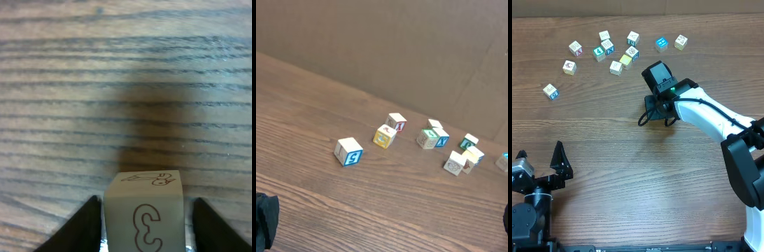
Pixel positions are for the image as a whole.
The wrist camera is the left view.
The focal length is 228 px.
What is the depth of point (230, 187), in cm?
11.3
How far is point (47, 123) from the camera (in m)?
0.12
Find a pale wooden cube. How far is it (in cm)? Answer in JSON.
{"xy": [143, 223], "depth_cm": 7.9}
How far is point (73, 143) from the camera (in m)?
0.12
